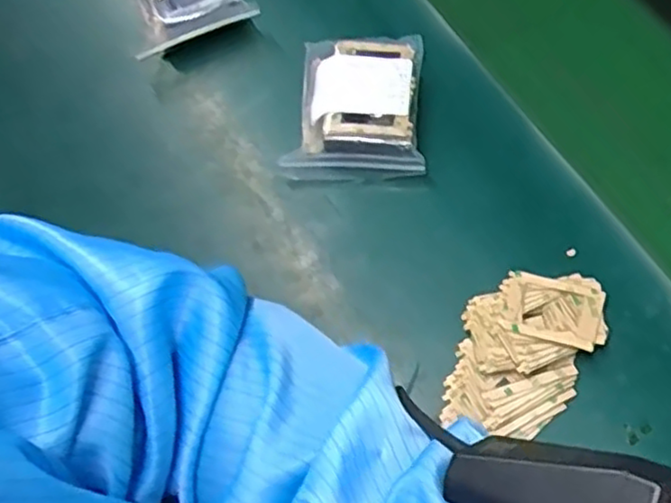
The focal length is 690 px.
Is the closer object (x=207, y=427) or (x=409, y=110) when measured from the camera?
(x=207, y=427)

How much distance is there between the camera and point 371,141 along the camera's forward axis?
1.402 feet

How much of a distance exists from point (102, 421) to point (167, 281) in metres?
0.056

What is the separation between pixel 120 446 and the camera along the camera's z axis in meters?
0.262

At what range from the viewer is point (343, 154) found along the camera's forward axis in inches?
17.25

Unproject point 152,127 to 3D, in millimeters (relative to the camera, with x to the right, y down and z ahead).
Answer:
(-128, -89, 527)

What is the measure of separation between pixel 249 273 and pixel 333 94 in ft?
0.419

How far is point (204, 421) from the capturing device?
281mm

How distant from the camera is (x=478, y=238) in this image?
1.351ft

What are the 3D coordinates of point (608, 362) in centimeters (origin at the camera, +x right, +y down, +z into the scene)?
(14.7, 6.0, 35.0)

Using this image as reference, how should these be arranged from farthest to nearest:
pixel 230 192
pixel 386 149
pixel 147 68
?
pixel 147 68 → pixel 230 192 → pixel 386 149

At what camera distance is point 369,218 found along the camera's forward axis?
43.4 cm

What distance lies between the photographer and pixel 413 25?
1.560ft

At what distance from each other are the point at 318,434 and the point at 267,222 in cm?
21.4

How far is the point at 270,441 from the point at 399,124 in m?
0.231

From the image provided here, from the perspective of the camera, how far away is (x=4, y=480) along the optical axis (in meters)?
0.205

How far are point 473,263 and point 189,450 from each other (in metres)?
0.199

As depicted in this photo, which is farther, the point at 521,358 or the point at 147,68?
the point at 147,68

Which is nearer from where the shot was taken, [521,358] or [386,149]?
[521,358]

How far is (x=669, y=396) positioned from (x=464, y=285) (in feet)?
0.429

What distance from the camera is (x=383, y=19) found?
0.484 meters

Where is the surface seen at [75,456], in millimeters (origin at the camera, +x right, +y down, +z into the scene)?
(-86, 70, 248)

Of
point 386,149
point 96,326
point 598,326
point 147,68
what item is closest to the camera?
point 96,326
